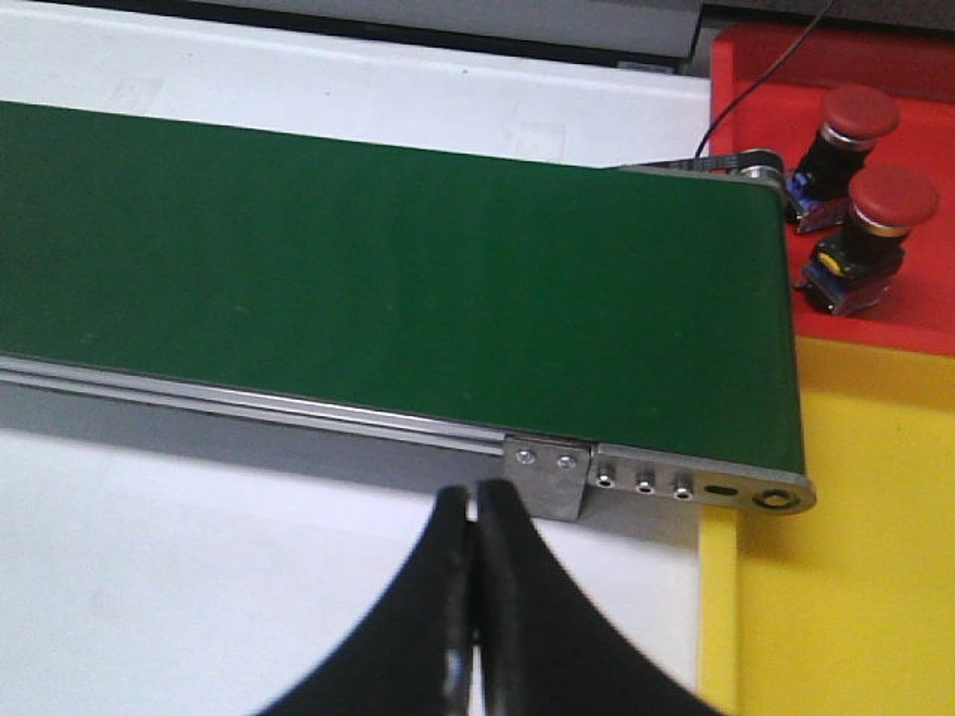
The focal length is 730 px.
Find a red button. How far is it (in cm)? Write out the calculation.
Position in the image: (857, 111)
Edges: (821, 112), (899, 112)
Apparent span = 899 − 821 = 78 px
Physical span ≈ 3.7 cm
Distance = focal length × physical span ÷ apparent span = 730 × 3.7 ÷ 78 = 34.6 cm
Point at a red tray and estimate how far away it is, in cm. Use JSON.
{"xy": [916, 148], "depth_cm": 46.9}
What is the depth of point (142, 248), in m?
0.331
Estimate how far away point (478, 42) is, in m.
0.536
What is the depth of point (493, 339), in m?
0.302
